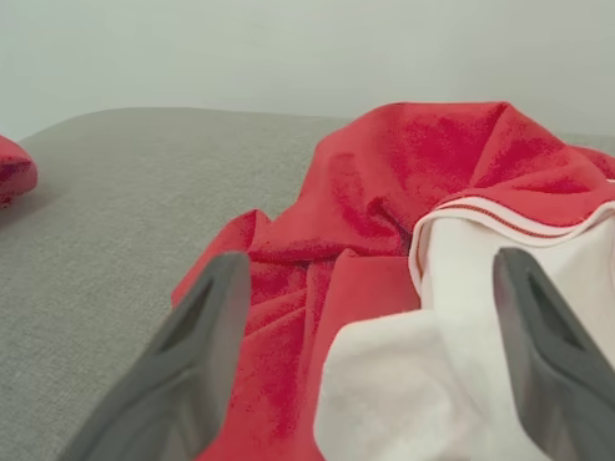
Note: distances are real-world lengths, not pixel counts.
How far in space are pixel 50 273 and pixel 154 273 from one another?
7.2 centimetres

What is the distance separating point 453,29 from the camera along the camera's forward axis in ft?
1.881

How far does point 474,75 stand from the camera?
58.4 centimetres

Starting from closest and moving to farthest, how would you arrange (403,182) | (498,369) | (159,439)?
1. (159,439)
2. (498,369)
3. (403,182)

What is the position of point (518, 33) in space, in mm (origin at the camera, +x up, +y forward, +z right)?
(180, 541, 191)

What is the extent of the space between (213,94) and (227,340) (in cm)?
73.2

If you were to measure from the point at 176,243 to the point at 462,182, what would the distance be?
0.185 m

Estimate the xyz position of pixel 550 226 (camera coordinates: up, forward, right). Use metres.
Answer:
(0.001, 0.173, 0.071)

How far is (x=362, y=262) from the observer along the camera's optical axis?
208 mm

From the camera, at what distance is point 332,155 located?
251 millimetres

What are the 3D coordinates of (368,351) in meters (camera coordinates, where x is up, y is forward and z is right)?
(-0.029, 0.145, 0.015)

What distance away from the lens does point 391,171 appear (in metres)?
0.239

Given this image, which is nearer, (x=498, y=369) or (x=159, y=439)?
(x=159, y=439)

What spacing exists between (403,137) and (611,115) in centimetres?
36.3

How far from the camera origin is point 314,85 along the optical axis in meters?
0.702

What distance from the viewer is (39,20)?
921 mm

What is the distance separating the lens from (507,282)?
99mm

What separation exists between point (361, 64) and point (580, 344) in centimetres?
60.2

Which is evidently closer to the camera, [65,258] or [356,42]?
[65,258]

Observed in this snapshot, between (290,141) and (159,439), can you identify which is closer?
(159,439)

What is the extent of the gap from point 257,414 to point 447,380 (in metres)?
0.074

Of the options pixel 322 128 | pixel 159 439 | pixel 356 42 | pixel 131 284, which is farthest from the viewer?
pixel 356 42

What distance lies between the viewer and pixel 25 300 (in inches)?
14.00
